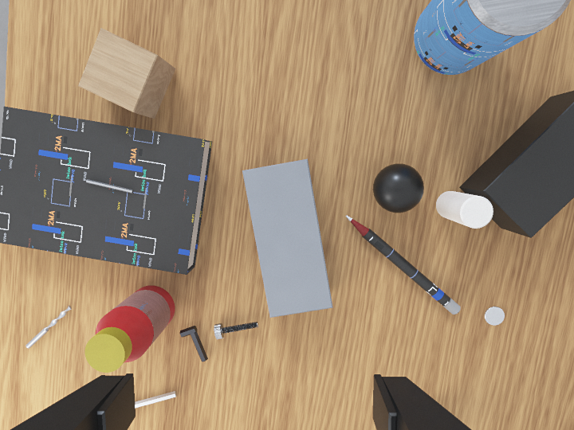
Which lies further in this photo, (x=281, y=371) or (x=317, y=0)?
(x=281, y=371)

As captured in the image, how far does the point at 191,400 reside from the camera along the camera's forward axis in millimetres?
416

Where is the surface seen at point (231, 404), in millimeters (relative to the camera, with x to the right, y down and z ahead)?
(-55, 188, 415)

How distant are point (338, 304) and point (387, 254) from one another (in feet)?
0.223

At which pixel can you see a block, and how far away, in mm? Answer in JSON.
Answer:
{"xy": [288, 238], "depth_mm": 350}

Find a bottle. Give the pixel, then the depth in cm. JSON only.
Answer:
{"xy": [130, 329], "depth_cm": 32.4}

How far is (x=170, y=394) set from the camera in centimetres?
41.1

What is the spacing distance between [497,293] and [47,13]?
1.594 ft

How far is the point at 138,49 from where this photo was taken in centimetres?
32.9

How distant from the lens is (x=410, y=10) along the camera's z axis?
1.195 ft

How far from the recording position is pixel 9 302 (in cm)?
41.1

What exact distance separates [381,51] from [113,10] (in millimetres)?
241

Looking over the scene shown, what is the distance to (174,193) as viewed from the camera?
36.2 cm

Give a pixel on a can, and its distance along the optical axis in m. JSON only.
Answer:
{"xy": [477, 29], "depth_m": 0.262}

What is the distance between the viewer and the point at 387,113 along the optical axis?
37.6cm

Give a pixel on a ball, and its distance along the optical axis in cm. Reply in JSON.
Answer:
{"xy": [398, 188], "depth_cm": 34.2}

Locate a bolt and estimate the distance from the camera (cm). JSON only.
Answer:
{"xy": [222, 330], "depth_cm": 39.7}

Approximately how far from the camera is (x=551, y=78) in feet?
1.205

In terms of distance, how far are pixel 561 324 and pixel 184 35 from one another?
1.441 ft

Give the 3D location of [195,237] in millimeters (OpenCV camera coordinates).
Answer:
(-85, 21, 391)

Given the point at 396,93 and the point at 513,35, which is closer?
the point at 513,35

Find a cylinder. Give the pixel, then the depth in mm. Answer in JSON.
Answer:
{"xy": [465, 209], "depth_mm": 323}

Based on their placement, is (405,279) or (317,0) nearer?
(317,0)
